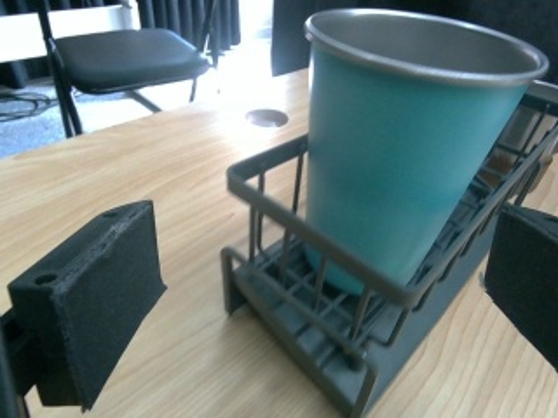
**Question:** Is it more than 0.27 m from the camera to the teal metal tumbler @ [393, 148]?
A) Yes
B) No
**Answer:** B) No

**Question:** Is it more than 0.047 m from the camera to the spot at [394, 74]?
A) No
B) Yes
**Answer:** B) Yes

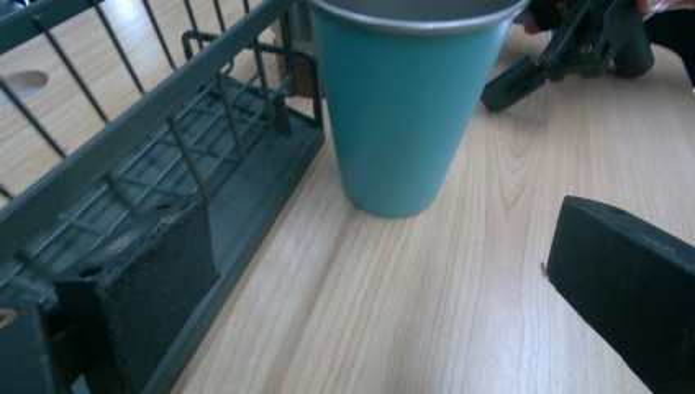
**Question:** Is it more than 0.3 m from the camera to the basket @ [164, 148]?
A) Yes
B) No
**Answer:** B) No

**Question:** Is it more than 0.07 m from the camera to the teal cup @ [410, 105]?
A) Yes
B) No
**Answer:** A) Yes

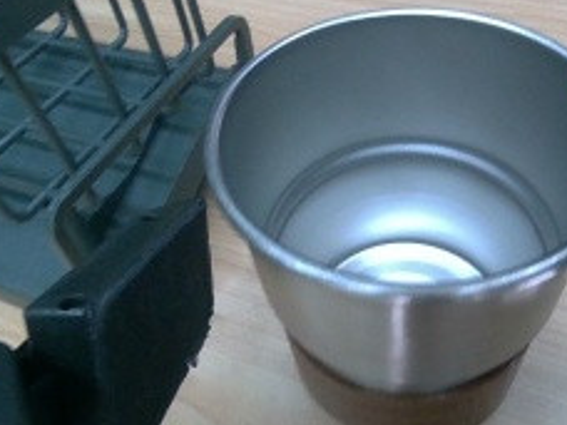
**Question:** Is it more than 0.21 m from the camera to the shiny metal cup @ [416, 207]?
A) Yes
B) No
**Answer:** B) No

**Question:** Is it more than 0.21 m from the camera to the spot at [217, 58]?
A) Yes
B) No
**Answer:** A) Yes

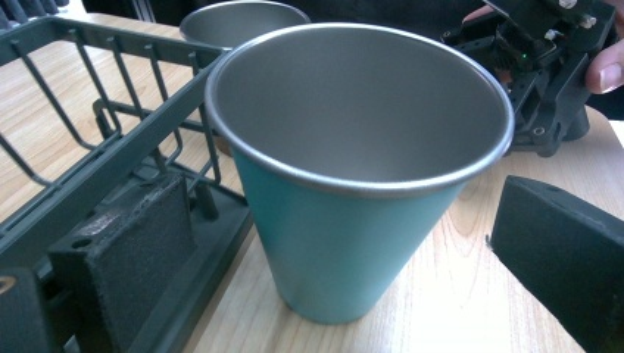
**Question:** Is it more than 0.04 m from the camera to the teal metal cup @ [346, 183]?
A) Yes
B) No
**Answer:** A) Yes

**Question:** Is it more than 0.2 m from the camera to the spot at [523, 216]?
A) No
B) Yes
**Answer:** A) No

